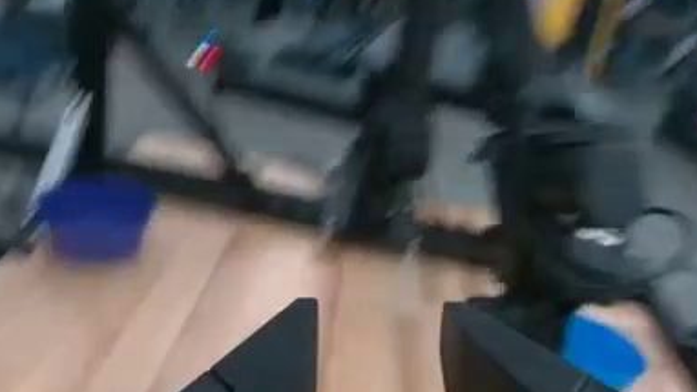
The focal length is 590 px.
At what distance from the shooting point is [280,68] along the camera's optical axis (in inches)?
47.41

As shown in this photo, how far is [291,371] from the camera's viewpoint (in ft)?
0.243

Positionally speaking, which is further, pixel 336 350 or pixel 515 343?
pixel 336 350

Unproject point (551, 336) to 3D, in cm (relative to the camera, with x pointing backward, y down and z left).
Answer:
(-50.2, 12.0, -17.3)

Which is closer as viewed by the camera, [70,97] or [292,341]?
[292,341]

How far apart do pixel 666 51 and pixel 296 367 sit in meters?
5.090

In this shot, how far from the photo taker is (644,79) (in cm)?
455.1

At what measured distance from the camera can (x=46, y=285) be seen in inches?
22.33

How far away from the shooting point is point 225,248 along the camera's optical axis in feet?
2.282

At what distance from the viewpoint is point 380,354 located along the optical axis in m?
0.581

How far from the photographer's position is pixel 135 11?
690 millimetres

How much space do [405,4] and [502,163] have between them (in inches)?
9.56

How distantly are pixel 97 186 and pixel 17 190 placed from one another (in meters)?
0.161

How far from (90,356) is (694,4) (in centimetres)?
491.9

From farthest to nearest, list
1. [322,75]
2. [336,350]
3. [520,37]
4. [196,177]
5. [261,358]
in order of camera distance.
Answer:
[322,75]
[196,177]
[336,350]
[520,37]
[261,358]

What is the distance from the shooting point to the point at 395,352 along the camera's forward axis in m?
0.589

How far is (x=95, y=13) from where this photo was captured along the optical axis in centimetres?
68.0

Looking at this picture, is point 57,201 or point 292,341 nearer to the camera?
point 292,341

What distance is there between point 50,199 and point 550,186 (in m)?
0.519

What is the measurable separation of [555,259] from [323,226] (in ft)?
1.175

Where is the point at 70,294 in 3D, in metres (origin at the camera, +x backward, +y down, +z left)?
(-0.561, 0.096, 0.270)

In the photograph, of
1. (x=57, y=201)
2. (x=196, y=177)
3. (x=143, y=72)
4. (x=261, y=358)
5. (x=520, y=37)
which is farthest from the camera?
(x=196, y=177)

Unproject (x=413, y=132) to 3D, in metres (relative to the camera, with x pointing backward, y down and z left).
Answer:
(-0.689, -0.073, -0.074)
